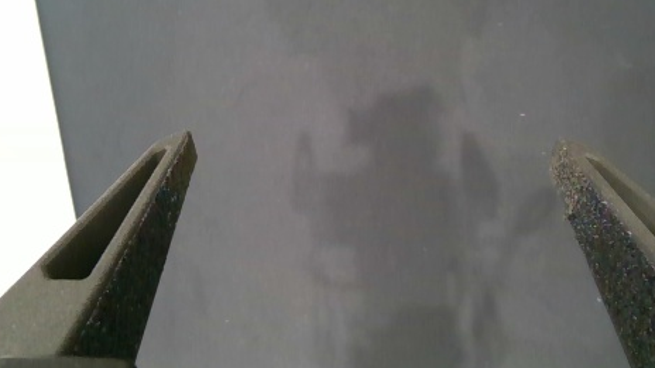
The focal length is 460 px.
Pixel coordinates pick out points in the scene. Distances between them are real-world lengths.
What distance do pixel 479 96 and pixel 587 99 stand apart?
2.61 inches

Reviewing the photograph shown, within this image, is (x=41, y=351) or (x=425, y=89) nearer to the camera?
(x=41, y=351)

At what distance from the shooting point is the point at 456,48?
0.938 ft

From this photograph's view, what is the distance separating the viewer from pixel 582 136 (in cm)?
28.5

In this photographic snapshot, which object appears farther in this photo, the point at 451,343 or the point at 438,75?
the point at 451,343

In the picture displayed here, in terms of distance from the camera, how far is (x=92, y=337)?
74 millimetres

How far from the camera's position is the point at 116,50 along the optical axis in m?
0.318

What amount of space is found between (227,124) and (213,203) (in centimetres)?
5.8

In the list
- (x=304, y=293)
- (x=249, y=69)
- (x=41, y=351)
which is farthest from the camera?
(x=304, y=293)

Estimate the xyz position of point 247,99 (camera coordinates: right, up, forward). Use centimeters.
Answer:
(-5.4, 5.8, 31.2)

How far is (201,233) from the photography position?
33.6cm

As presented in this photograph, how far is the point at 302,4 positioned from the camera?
0.295m

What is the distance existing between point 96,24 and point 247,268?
0.203 meters

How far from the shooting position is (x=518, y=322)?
0.313 m

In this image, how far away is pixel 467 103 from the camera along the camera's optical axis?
0.291 meters

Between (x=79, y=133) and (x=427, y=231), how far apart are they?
0.259 m

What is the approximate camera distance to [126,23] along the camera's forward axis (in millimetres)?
314

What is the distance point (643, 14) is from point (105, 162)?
37.0cm

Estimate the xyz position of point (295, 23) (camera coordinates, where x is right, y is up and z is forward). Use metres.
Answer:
(-0.021, 0.106, 0.297)

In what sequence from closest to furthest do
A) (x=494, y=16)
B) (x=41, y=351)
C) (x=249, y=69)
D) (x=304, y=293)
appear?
(x=41, y=351) < (x=494, y=16) < (x=249, y=69) < (x=304, y=293)

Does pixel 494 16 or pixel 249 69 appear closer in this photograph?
pixel 494 16

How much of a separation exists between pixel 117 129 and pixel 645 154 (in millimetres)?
354

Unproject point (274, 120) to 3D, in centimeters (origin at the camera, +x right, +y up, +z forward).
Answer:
(-3.6, 4.3, 31.2)
